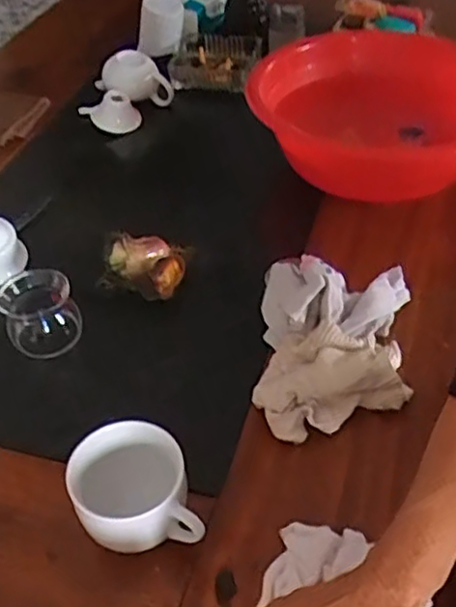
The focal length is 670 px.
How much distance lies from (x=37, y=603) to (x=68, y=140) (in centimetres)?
62.3

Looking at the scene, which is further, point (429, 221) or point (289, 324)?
point (429, 221)

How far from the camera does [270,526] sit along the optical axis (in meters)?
0.475

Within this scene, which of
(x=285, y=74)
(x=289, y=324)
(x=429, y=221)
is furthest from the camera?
(x=285, y=74)

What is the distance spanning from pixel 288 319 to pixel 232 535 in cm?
18.9

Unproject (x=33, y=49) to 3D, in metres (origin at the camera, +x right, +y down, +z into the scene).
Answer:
(-0.302, -0.395, 1.066)

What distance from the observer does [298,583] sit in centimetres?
41.0

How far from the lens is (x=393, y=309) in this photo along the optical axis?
59.3cm

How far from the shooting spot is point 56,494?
50.3 centimetres

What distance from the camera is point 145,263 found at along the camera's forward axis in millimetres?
673

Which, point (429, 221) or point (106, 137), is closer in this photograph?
point (429, 221)

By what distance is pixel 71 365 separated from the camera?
0.609m

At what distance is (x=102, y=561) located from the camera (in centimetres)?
46.3

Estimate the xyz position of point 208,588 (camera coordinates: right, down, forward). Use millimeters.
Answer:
(-13, 191, 445)

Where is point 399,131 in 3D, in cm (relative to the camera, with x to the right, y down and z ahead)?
(20.8, -20.9, 81.1)

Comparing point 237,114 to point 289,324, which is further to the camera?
point 237,114

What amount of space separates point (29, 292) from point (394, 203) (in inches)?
15.59

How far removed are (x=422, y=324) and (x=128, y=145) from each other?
502 millimetres

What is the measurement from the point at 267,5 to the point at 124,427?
80.2 centimetres

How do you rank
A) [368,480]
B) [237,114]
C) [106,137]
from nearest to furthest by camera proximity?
[368,480] → [106,137] → [237,114]

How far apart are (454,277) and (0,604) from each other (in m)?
0.492

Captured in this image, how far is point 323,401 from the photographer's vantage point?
1.749 ft

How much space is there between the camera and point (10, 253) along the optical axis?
0.693m
